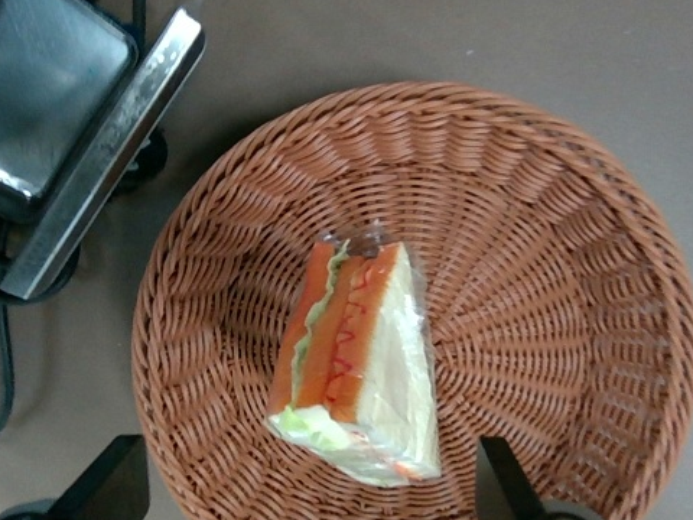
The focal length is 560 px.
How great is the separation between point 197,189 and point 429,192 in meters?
0.126

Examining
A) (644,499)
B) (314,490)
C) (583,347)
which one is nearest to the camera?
(644,499)

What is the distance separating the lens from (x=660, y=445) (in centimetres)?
28.0

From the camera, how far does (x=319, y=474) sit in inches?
13.49

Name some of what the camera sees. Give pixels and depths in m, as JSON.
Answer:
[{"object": "basket", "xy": [556, 289], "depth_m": 0.316}]

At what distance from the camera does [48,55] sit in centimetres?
27.0

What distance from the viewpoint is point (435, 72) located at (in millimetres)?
320

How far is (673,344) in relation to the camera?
27.3 cm

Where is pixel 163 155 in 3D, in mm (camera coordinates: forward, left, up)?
(325, 105, 60)

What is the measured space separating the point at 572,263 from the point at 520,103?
4.06 inches

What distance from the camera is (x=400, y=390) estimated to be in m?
0.253

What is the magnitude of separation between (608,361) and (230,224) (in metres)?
0.226

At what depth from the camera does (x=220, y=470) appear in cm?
32.4

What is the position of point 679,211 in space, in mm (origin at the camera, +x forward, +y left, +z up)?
(323, -195, 28)

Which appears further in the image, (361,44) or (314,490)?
(314,490)

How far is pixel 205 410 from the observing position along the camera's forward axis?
1.070 ft

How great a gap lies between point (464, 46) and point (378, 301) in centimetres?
16.1

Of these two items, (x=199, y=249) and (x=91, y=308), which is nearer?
(x=199, y=249)
